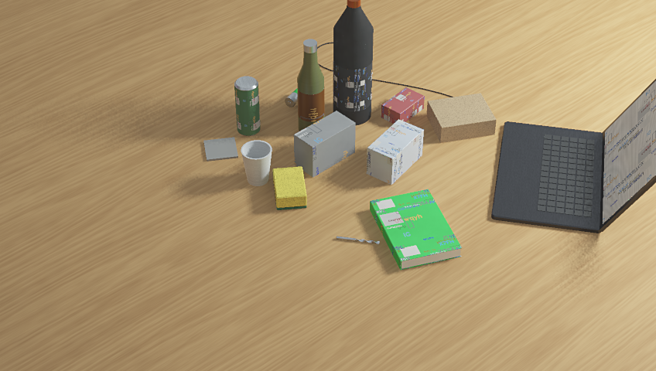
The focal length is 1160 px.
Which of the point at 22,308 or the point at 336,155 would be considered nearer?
the point at 22,308

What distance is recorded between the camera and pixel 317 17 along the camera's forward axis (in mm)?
3009

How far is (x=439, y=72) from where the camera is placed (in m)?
2.82

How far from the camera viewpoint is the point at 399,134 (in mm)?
2511

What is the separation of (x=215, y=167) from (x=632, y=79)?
3.392 feet

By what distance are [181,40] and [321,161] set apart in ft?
2.08

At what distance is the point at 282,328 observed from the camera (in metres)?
2.18

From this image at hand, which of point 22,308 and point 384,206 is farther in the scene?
point 384,206

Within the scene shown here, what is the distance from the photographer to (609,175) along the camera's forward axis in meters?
2.46

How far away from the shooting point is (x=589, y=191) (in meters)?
2.46

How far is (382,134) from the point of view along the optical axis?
8.246ft

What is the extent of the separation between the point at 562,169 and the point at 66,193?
42.05 inches

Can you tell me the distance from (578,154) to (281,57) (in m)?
0.78

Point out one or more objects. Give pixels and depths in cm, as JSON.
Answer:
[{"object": "cup", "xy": [257, 161], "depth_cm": 243.8}, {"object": "tile", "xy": [220, 149], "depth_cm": 258.2}]

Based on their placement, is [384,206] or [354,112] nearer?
[384,206]

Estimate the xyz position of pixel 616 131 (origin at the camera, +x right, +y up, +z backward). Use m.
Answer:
(0.634, 0.118, -2.545)

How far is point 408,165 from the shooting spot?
2.53 metres

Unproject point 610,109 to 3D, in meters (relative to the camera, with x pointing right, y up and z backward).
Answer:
(0.659, 0.178, -2.704)
